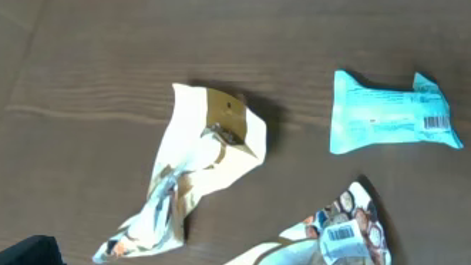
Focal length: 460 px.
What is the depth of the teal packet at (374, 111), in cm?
44.0
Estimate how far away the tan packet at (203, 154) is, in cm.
47.6
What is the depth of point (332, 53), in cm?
53.0
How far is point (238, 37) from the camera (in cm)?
58.1
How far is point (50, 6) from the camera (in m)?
0.72
